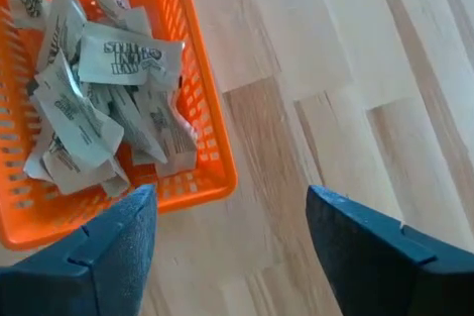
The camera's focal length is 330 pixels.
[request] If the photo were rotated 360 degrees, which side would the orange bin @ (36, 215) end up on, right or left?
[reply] Left
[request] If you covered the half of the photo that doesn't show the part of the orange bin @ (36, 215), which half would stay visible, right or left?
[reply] Left
